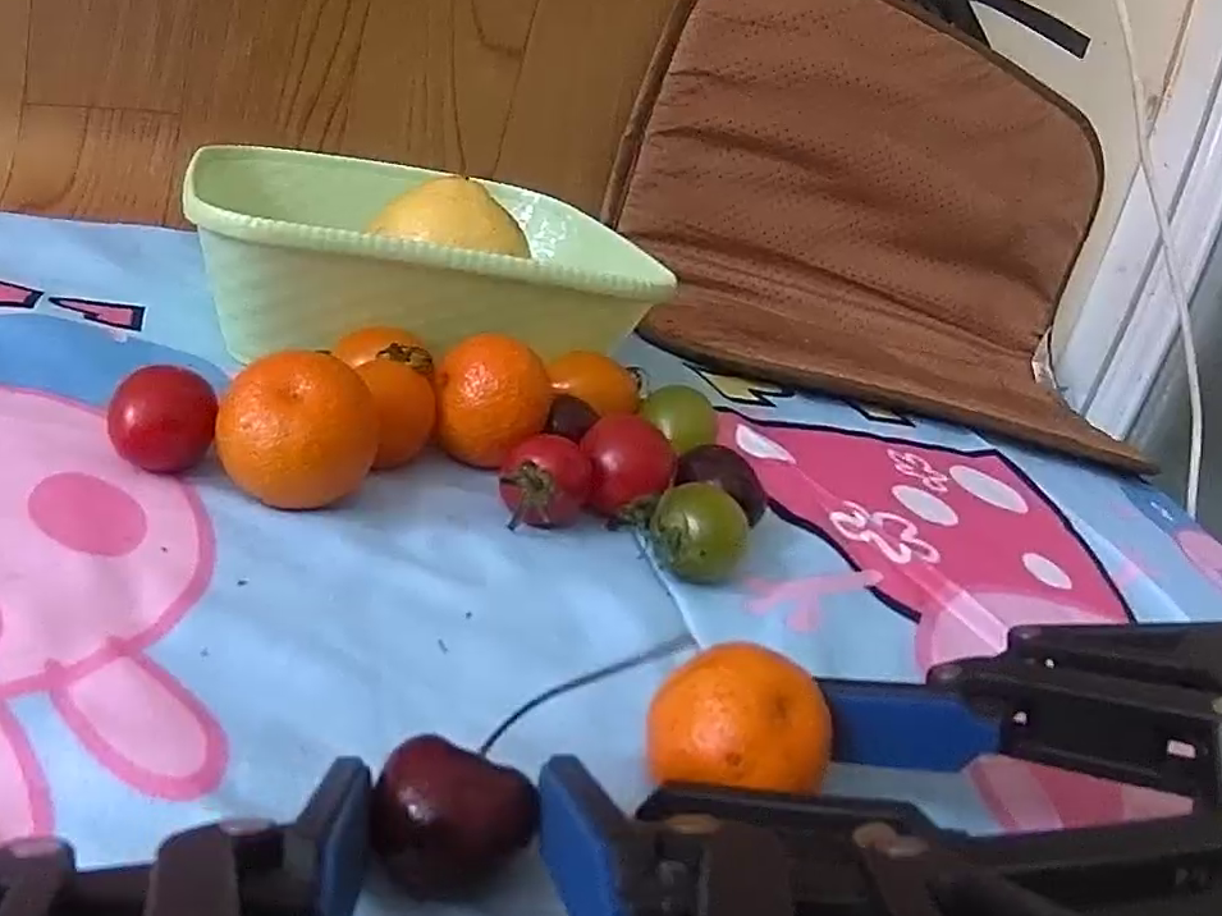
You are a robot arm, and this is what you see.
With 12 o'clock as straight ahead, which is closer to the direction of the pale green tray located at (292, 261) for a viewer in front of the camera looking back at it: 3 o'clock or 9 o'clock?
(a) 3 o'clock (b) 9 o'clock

a

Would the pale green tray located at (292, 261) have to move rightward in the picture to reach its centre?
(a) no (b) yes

b

